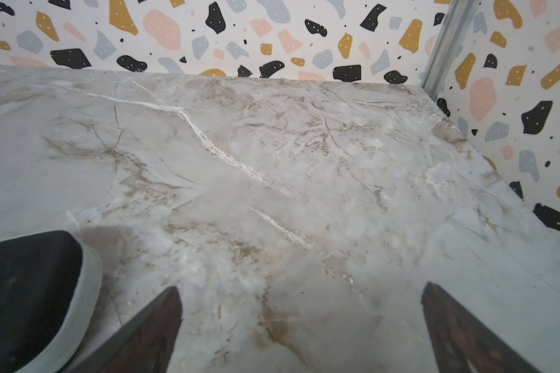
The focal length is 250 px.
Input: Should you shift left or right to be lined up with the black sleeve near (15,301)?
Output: left
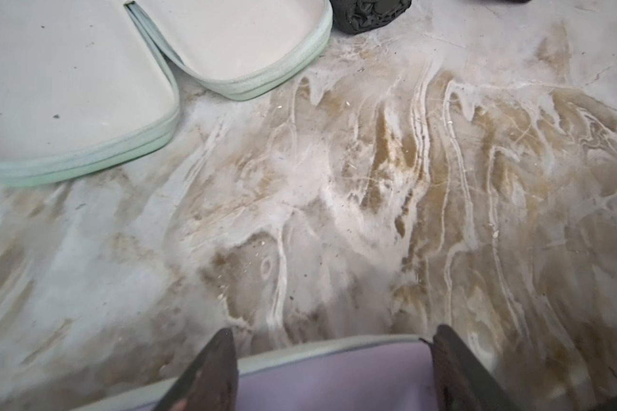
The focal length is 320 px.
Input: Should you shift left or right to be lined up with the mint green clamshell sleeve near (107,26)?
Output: left
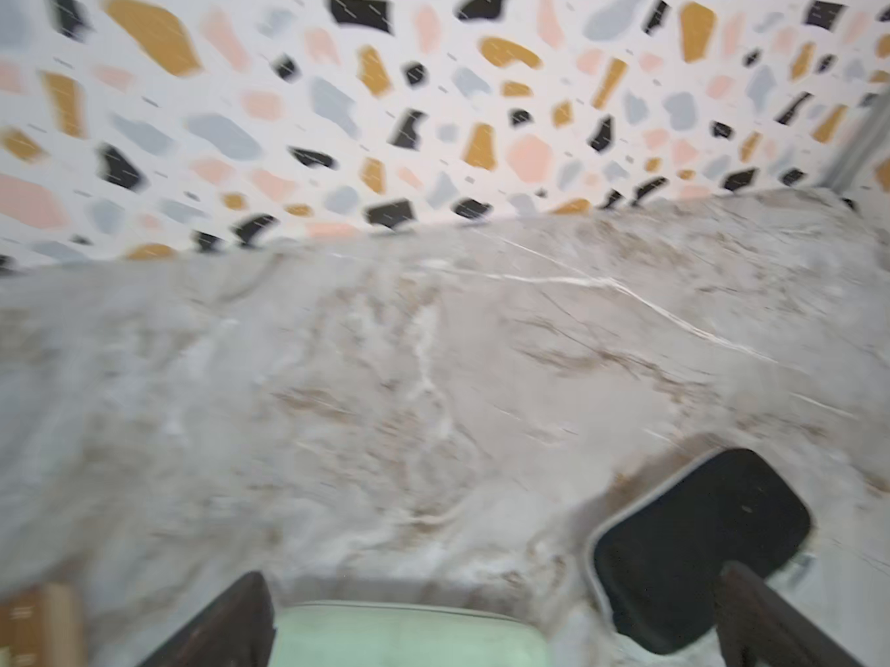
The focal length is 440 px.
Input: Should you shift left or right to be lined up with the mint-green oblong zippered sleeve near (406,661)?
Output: left
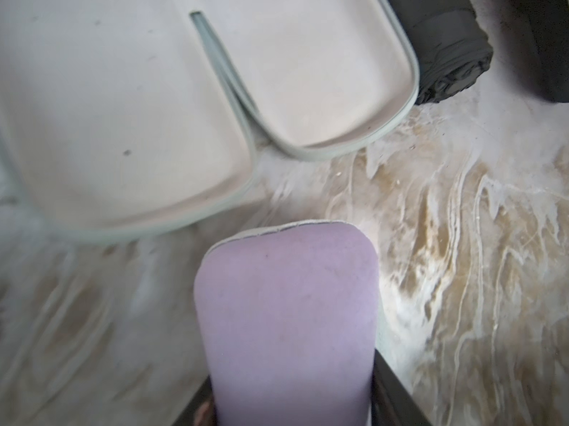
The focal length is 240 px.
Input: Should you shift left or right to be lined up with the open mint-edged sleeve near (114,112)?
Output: left
